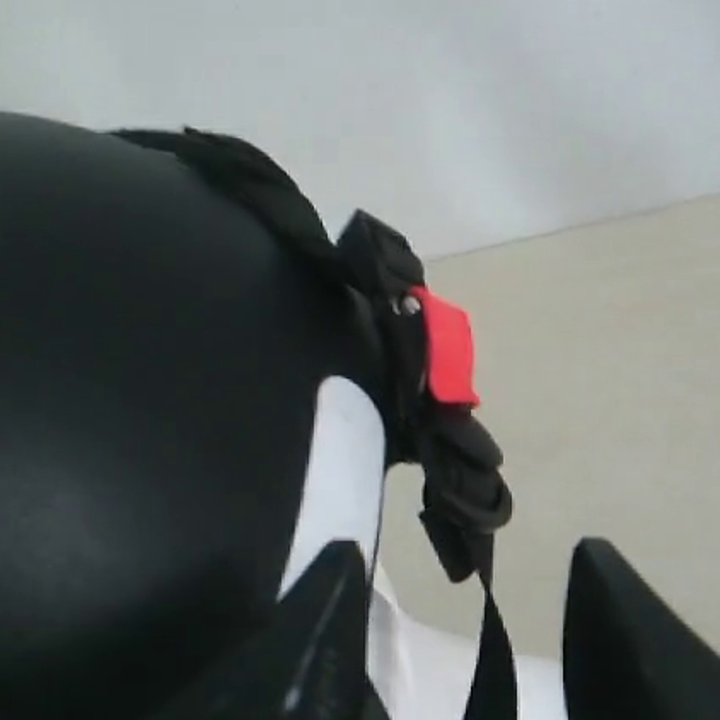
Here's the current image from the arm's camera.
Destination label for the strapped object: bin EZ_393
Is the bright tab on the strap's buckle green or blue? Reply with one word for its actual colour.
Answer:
Red
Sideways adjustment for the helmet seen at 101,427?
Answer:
Left 2.0 inches
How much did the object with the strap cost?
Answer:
Can't tell from the photo.
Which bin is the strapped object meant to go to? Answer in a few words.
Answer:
Bin EZ_393
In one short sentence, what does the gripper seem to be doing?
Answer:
It seems to be reaching for the strap hanging from a rounded black object.
